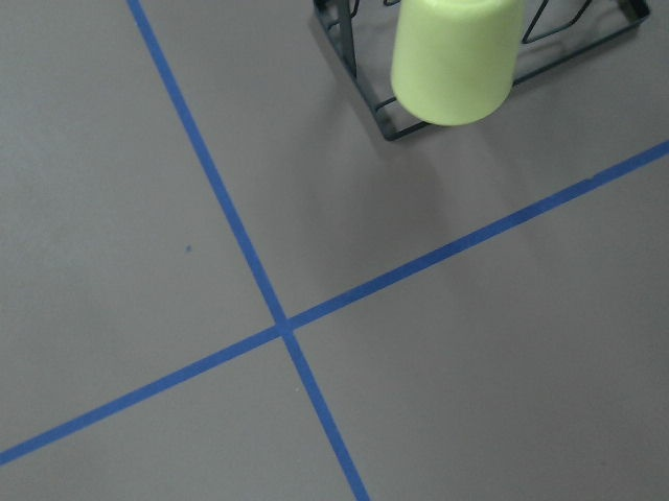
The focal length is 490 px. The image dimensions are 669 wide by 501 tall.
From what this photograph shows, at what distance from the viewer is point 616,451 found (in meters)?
0.368

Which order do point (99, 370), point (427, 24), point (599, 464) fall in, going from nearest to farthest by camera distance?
point (427, 24) < point (599, 464) < point (99, 370)

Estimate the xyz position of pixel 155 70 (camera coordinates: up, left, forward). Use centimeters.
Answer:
(15.5, 15.2, 41.1)

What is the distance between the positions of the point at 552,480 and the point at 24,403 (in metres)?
0.427

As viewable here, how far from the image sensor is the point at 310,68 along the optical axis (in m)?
0.401

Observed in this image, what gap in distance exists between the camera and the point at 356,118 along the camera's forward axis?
0.396 m

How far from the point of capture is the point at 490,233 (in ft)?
1.262

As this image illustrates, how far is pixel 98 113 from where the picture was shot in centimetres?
41.2

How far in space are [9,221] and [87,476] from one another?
22.2 centimetres

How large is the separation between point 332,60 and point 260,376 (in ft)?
0.869

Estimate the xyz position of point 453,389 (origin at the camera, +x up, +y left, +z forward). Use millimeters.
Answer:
(-107, -93, 379)

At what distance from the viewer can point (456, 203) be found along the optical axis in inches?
15.27

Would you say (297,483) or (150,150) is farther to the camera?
(150,150)

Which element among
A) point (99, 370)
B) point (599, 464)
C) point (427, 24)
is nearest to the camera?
point (427, 24)

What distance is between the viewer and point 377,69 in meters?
0.396

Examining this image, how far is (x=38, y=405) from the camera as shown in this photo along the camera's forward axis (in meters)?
0.399

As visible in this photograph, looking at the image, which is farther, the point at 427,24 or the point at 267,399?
the point at 267,399

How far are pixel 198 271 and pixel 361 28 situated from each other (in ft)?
0.792

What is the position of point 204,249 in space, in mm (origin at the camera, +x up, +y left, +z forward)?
(2, 107, 398)

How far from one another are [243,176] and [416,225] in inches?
5.80

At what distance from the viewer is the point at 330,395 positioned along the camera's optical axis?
0.385m

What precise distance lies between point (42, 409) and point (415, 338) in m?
0.311

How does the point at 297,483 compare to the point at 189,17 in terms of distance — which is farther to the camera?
the point at 189,17
